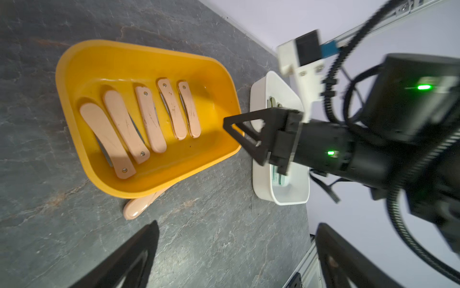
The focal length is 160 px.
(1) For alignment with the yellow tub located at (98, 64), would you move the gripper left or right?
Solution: left
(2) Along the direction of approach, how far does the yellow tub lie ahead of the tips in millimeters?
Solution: 149
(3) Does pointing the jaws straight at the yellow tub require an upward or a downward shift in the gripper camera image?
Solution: up
